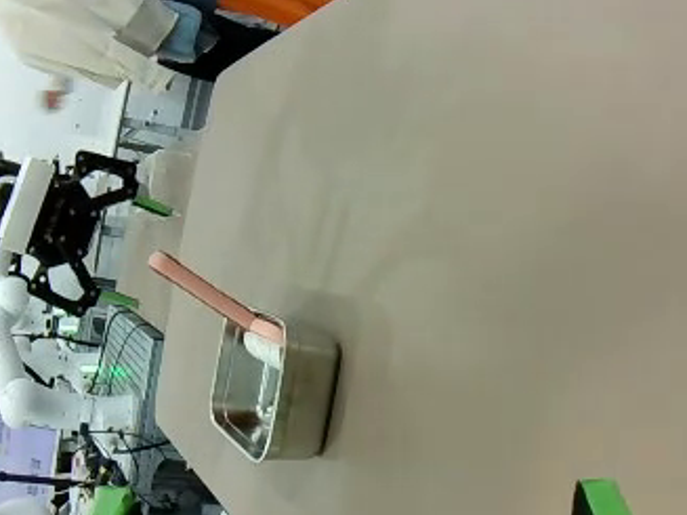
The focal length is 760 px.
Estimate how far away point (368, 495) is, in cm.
57.0
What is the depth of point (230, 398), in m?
0.78
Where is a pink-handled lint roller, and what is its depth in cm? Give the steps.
Pixel: (160, 261)
Edges: (150, 256), (283, 341)
Size in the image = sqrt((283 - 150)^2 + (341 - 256)^2) = 158 px
Actual size ≈ 13.9 cm
Depth = focal length * actual size / size in the image = 760 * 13.9 / 158 = 66.9 cm
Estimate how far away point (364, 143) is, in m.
0.68
